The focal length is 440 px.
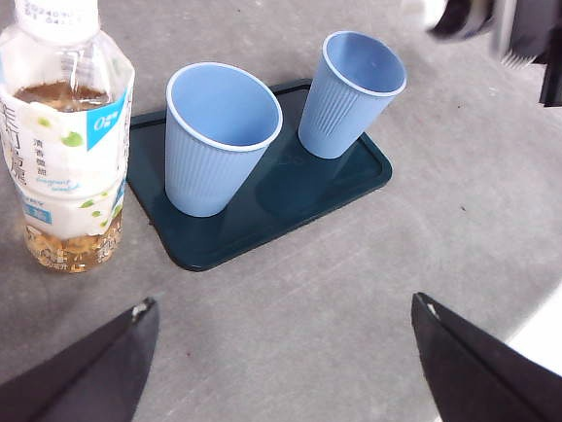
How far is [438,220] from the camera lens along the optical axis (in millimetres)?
474

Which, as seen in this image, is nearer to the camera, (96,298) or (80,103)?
(80,103)

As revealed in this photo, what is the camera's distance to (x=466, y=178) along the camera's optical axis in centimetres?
52.8

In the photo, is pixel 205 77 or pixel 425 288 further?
pixel 425 288

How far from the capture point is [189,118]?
1.130 ft

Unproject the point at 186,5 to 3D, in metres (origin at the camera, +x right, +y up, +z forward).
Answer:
(-0.113, 0.245, 0.524)

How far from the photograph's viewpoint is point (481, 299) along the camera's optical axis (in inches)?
17.12

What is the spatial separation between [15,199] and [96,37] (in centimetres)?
19.4

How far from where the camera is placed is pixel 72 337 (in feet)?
0.983

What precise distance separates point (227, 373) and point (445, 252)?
10.15 inches

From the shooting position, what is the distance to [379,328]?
381 mm

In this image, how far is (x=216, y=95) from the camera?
13.48 inches

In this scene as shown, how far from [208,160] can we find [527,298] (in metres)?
0.363

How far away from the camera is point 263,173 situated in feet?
1.388

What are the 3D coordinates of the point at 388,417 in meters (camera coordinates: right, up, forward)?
(0.082, -0.159, 0.342)

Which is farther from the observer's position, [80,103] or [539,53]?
[539,53]

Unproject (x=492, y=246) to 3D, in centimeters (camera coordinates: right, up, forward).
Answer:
(23.0, -3.9, 48.1)

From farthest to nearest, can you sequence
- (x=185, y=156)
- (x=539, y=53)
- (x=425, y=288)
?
(x=425, y=288) → (x=185, y=156) → (x=539, y=53)

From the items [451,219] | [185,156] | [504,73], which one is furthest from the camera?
[504,73]

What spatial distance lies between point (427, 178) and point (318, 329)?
0.785 feet

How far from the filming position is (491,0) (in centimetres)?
26.0

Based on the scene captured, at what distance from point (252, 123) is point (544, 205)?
41.1 cm

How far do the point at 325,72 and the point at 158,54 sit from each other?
0.193 m
